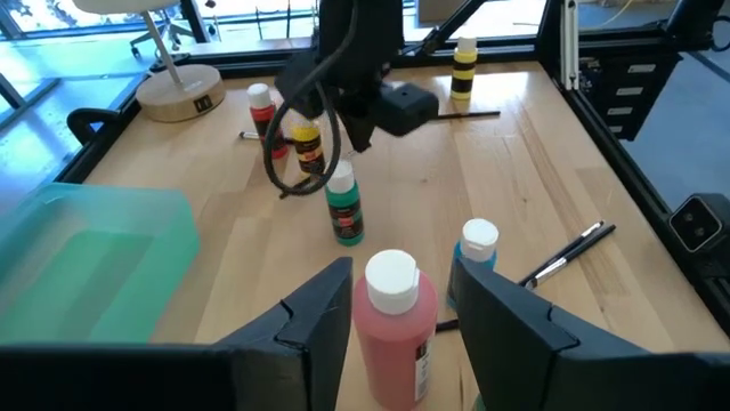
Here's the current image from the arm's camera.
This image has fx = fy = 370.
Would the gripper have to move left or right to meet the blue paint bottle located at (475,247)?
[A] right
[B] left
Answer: [A]
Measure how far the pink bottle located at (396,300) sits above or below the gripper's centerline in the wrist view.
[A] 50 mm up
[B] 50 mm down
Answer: [B]
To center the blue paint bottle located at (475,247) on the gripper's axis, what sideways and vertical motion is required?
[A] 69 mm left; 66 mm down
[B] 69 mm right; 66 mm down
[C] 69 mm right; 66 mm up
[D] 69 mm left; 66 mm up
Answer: [B]
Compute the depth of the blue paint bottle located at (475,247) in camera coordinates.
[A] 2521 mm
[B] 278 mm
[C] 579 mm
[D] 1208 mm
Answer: [B]
